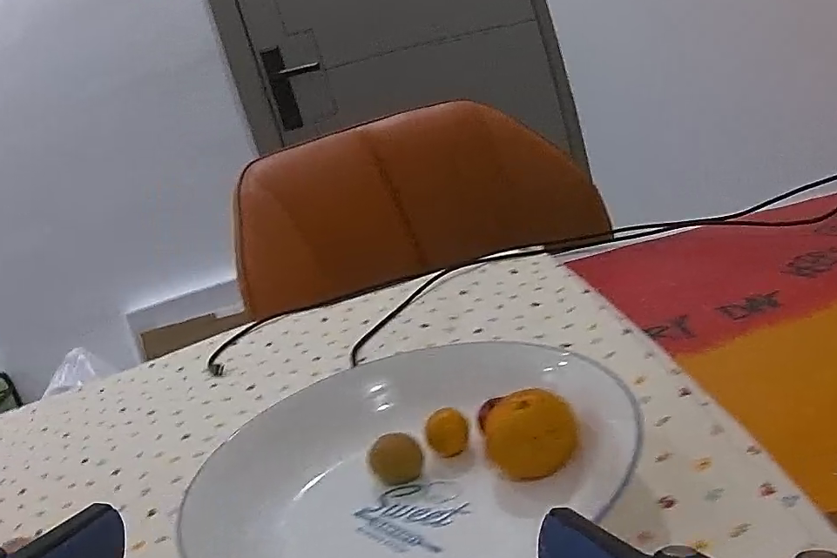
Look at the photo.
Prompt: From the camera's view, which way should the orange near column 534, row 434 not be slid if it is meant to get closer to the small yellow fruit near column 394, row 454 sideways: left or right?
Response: Right.

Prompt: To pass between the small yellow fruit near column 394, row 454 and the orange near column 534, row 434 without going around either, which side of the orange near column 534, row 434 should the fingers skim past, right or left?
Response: Left.

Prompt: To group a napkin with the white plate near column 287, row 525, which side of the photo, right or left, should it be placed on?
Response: Left.

